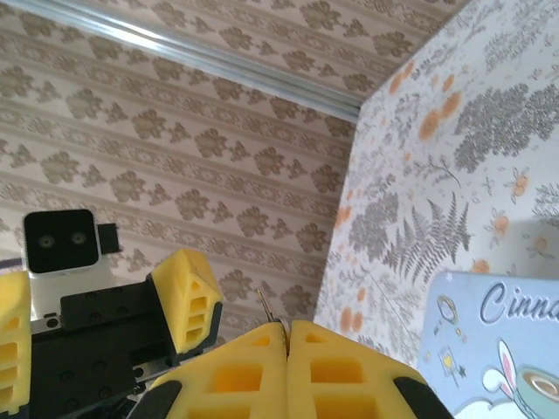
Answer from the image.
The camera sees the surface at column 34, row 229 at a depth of 219 millimetres.
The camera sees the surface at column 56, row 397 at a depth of 172 millimetres.
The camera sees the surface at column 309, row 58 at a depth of 697 millimetres.
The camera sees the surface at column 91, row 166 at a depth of 699 millimetres.
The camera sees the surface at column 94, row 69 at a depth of 723 millimetres.
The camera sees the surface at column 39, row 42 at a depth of 709 millimetres.
